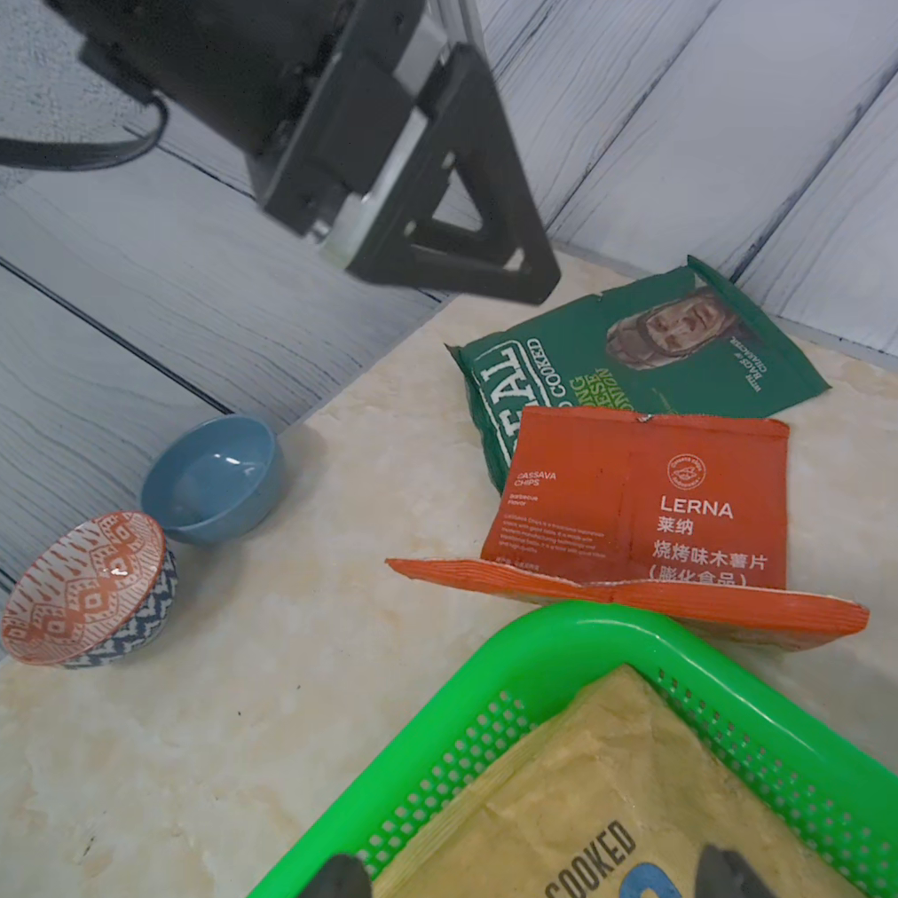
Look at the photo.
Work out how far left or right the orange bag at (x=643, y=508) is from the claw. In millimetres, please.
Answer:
73 millimetres to the right
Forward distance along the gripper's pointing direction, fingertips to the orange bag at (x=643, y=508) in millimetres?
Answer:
Roughly 312 millimetres
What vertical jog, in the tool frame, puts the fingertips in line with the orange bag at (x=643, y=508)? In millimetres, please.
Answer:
88 millimetres down
